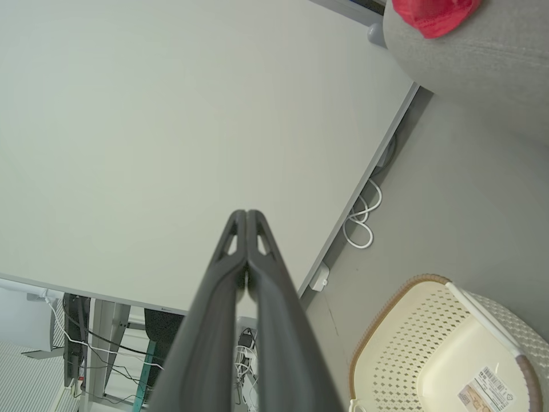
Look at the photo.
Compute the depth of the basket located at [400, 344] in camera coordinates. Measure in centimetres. 53.8 cm
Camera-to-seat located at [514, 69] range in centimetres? 21.3 cm
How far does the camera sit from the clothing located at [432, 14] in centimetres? 25.6 cm
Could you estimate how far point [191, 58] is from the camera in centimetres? 59.4 cm
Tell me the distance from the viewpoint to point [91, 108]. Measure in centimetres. 60.7 cm
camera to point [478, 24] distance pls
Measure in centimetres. 23.0 cm
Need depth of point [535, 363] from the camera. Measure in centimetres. 30.2 cm
